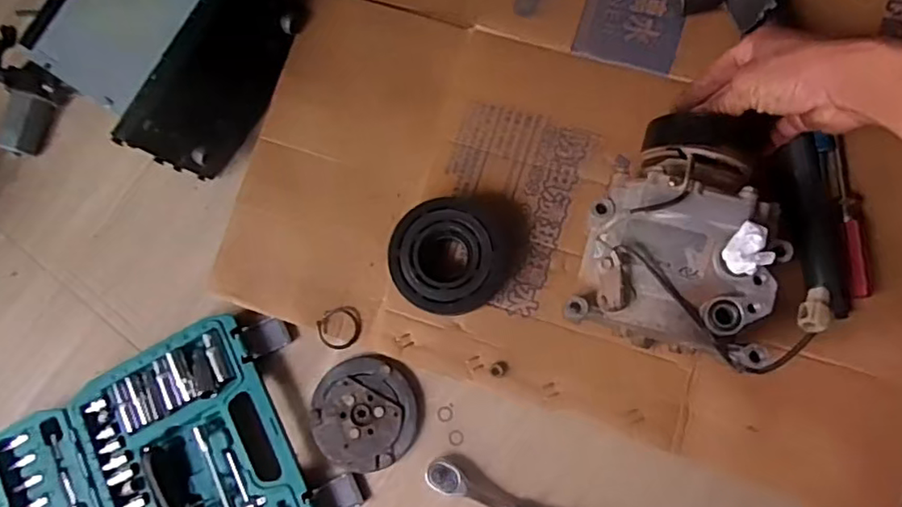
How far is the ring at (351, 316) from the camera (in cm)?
55.8
